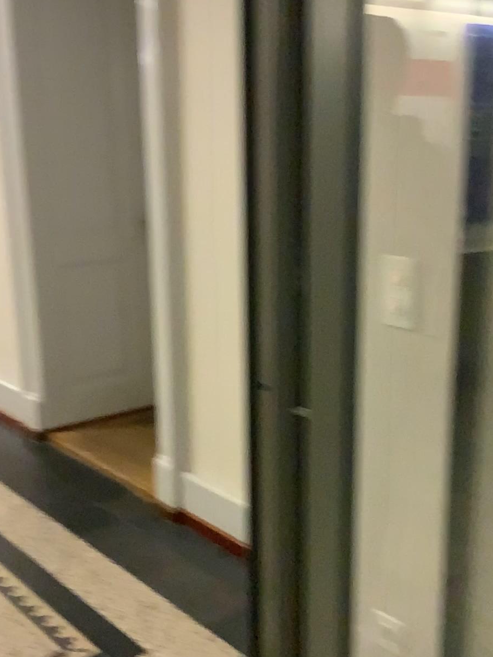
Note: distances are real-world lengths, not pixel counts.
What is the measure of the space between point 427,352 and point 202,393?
2148mm

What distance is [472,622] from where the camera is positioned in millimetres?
1211

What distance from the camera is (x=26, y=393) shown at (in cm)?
429

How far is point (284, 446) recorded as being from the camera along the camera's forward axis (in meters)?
1.36

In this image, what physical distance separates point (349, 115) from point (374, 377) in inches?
13.5

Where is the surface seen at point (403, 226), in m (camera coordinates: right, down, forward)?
(0.20, -0.13, 1.13)

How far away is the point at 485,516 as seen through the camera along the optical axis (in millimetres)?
1173

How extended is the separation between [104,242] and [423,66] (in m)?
3.31

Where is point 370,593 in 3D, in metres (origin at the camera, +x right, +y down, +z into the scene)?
(0.20, 0.42, 1.36)

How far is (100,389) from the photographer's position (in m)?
4.40

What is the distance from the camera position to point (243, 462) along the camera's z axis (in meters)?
3.00

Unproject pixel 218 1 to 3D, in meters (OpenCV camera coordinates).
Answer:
(-0.09, -1.05, 2.84)

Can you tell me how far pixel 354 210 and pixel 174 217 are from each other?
210 centimetres

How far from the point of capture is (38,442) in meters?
4.24

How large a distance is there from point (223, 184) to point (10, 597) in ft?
5.05

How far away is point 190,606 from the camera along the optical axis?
9.11 feet

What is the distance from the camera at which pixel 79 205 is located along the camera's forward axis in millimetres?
4150
